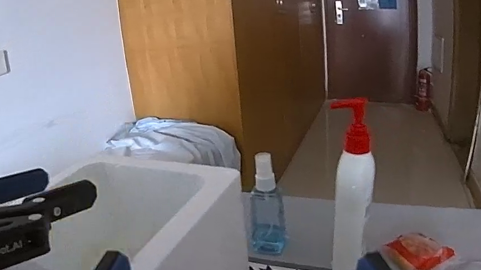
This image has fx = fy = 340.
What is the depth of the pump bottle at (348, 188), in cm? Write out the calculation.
Actual size: about 3.7 cm
Edges: (334, 188), (373, 188)
Size in the image = 373 - 334 = 39 px
Distance = focal length * actual size / size in the image = 340 * 3.7 / 39 = 32.3 cm
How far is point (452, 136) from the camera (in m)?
2.318
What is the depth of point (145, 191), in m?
0.298
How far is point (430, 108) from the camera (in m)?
3.050
